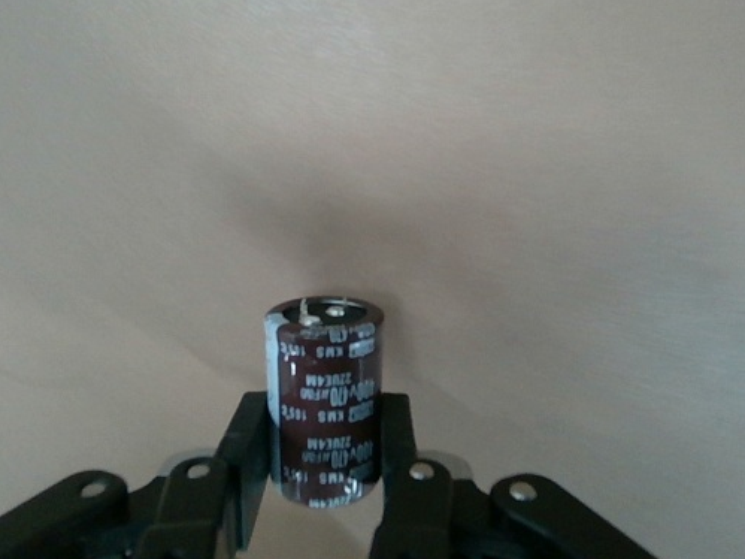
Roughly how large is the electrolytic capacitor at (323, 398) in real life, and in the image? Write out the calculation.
Real size ≈ 5.1 cm
Edges: (323, 296), (323, 507)
Size in the image = 507 - 296 = 211 px
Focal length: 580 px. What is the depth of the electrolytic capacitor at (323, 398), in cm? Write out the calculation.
Depth = focal length × real size / size in the image = 580 × 5.1 / 211 = 14.0 cm
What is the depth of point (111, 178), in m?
0.179
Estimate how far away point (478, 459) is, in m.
0.184
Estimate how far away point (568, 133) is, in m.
0.163
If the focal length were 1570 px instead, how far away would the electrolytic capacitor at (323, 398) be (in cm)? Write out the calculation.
Depth = focal length × real size / size in the image = 1570 × 5.1 / 211 = 37.9 cm
